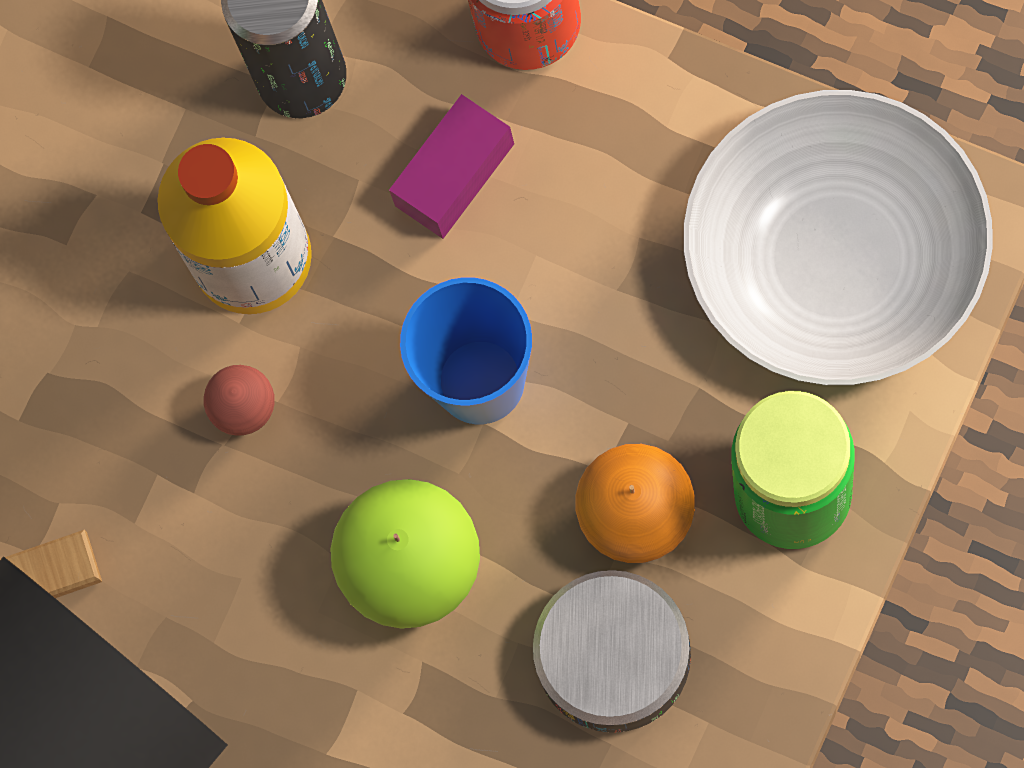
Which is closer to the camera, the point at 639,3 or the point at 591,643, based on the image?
the point at 591,643

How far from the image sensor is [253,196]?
6.163ft

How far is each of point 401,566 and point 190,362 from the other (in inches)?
7.91

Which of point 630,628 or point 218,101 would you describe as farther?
point 218,101

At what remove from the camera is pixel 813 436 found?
1836 millimetres

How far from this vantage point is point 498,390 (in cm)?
188.5

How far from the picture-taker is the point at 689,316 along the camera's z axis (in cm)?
197.8

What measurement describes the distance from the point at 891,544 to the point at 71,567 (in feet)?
1.496

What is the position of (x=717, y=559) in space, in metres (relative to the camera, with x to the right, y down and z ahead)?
(0.114, 0.097, 1.942)

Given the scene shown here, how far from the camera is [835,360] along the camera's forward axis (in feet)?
6.386

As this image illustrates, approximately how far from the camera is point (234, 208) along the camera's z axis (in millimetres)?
1872

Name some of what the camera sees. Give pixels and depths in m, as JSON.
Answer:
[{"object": "bottle", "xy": [235, 225], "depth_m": 1.878}, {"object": "jar", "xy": [793, 470], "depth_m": 1.832}]

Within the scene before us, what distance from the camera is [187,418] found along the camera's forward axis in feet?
6.517

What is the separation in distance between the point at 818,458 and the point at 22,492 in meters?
0.463

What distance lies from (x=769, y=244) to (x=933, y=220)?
3.65 inches

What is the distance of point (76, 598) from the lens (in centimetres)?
196.5

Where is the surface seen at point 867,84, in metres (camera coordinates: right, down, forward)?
(0.299, -0.252, 2.955)

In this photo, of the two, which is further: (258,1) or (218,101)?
(218,101)
